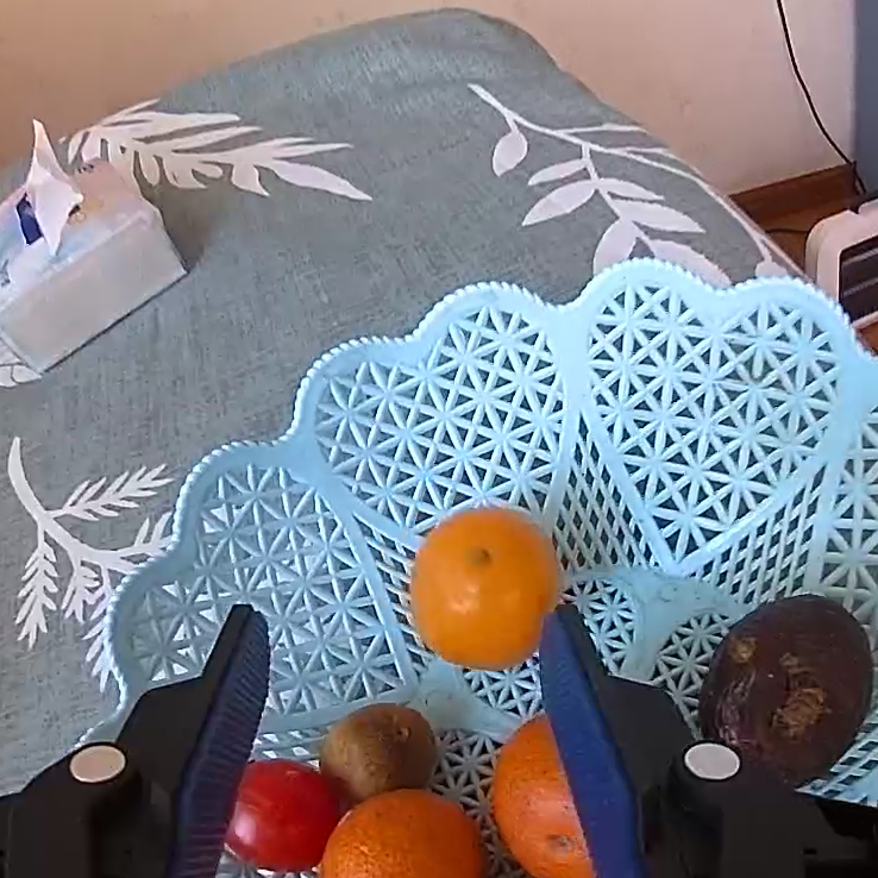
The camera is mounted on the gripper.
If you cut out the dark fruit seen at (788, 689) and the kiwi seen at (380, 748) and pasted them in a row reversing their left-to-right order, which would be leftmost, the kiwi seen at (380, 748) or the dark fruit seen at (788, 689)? the dark fruit
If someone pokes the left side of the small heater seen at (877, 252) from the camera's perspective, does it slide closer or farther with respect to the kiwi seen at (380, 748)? farther
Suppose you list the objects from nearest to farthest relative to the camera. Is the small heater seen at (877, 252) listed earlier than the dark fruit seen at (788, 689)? no
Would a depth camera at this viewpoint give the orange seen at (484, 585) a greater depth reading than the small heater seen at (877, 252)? no
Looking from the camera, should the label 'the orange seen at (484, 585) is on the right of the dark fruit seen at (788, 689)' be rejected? yes
